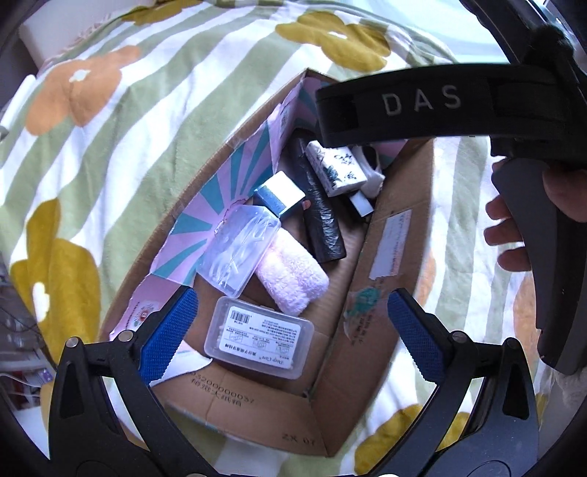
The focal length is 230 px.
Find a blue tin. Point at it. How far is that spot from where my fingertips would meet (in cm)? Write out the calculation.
Where the fingertips would meet: at (293, 284), depth ≈ 13.1 cm
Blue tin: at (280, 193), depth ≈ 22.2 cm
Ahead = object depth - fingertip depth = 22.2 - 13.1 = 9.1 cm
Right of the fingertips ≈ -1.3 cm
Down from the fingertips ≈ -6.7 cm
Distance = sqrt(ahead^2 + right^2 + down^2) = sqrt(9.1^2 + (-1.3)^2 + (-6.7)^2) = 11.4 cm
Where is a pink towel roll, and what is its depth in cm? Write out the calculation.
Location: (291, 272)
Edges: (267, 248), (311, 301)
Span in pixels = sqrt((311 - 267)^2 + (301 - 248)^2) = 69 px
Physical span ≈ 6.3 cm
Distance = focal length * physical span / span in pixels = 230 * 6.3 / 69 = 21.0 cm
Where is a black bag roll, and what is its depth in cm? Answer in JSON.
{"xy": [321, 220], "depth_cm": 23.1}
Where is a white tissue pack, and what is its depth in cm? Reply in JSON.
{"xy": [335, 168], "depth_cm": 22.5}
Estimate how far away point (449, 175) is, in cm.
31.1
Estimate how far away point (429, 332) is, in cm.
7.0
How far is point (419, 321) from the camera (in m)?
0.08
